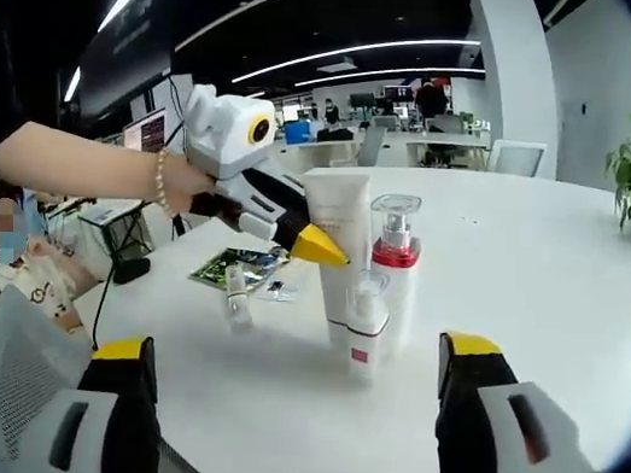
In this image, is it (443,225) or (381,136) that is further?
(381,136)

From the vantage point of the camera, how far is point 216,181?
217mm

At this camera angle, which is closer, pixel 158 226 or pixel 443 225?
pixel 443 225

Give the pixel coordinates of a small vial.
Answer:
(237,296)

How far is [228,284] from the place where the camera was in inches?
14.19

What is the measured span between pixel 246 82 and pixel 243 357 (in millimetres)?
5879

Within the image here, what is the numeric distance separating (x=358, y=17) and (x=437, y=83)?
269.0 cm

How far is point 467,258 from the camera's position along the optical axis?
0.39 m

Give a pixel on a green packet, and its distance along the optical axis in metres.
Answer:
(215, 270), 0.456 metres

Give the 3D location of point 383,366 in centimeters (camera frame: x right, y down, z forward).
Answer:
(7.4, 13.8, 24.0)

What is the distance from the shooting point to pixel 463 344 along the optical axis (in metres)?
0.08

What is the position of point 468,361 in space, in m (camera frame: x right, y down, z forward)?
(0.056, 0.046, 0.073)

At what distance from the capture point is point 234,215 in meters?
0.22

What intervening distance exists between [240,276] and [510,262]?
0.46 metres

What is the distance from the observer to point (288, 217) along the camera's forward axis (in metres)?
0.22

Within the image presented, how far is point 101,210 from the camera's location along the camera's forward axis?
1.829 feet

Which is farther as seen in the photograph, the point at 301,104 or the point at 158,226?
the point at 301,104

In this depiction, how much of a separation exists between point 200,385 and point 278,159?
2.80 m

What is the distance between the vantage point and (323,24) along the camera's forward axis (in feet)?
10.04

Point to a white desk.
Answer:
(542, 286)

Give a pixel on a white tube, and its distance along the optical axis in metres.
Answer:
[345,208], 0.206 metres
